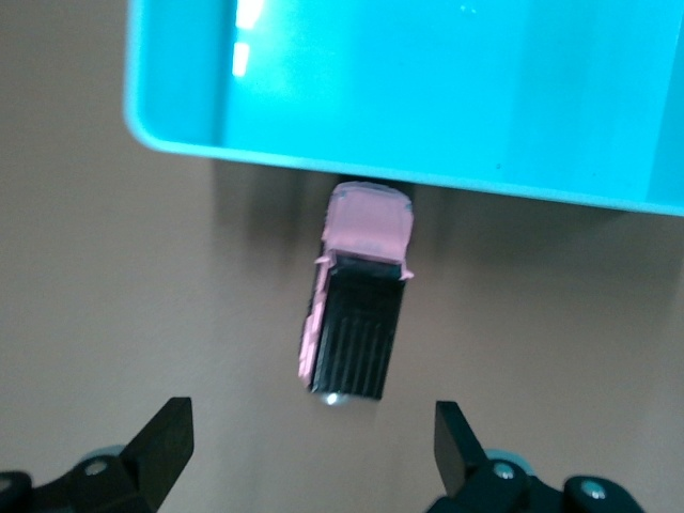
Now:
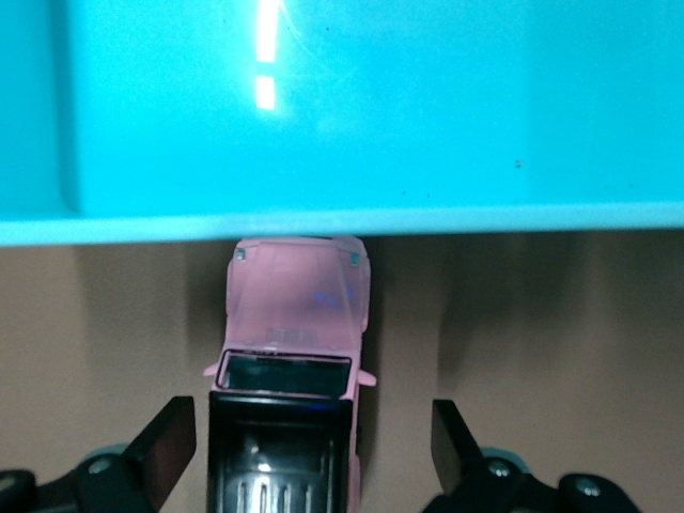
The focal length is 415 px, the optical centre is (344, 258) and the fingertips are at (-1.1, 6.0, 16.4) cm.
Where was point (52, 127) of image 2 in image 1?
[215, 87]
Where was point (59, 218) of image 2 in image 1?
[213, 148]
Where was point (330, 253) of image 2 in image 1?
[394, 202]
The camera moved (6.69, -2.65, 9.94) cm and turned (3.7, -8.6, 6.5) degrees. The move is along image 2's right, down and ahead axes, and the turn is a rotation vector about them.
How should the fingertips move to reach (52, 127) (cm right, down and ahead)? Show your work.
Match in image 1: (215, 87)
Lens distortion: small
Without the rotation = (215, 87) rotated by (-3.7, 8.6, -6.5) degrees = (267, 134)
Shift in x = 267 - 52 = 215 px
Pixels from centre = 267 - 344 = -77 px
Depth = (focal length × move right - pixels from centre × move ahead) / shift = (415 × 6.69 - (-77) × 9.94) / 215 = (2776.35 - (-765.38)) / 215 = 3541.73 / 215 = 16.5 cm
Right of the camera ≈ -11.8 cm
Down from the camera ≈ -5.3 cm
Offset = (right, down, depth) - fingertips = (-11.8, -5.3, 16.5) - (-1.1, 6.0, 16.4) = (-10.7, -11.3, 0.1) cm
Between the fingers? no
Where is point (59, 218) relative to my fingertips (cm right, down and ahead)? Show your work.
Match in image 1: (213, 148)
Lens distortion: small
Without the rotation = (213, 148) rotated by (-3.7, 8.6, -6.5) degrees = (271, 191)
Shift in x = 271 - 59 = 212 px
Pixels from centre = 271 - 344 = -73 px
Depth = (focal length × move right - pixels from centre × move ahead) / shift = (415 × 6.69 - (-73) × 9.94) / 212 = (2776.35 - (-725.62)) / 212 = 3501.97 / 212 = 16.5 cm
Right of the camera ≈ -11.5 cm
Down from the camera ≈ -1.6 cm
Offset = (right, down, depth) - fingertips = (-11.5, -1.6, 16.5) - (-1.1, 6.0, 16.4) = (-10.4, -7.6, 0.1) cm
Between the fingers? no
